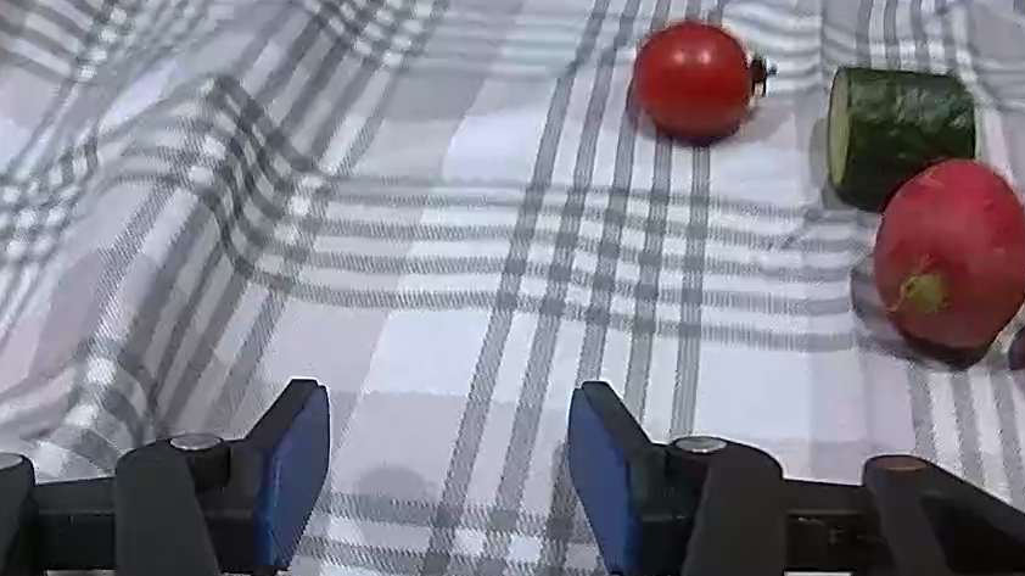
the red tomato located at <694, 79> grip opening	1.4 inches
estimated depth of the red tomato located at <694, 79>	9.6 inches
